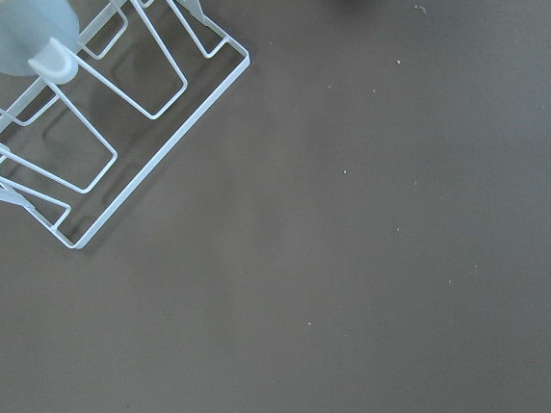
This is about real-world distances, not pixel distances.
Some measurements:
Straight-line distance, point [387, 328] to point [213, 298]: 15 cm.
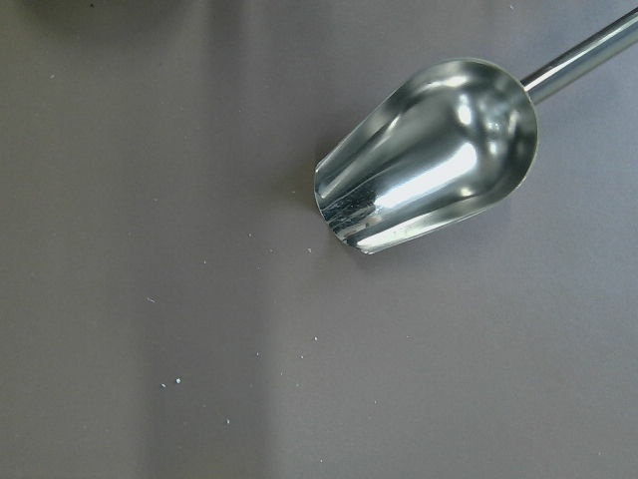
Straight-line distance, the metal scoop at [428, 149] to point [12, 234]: 30 cm.
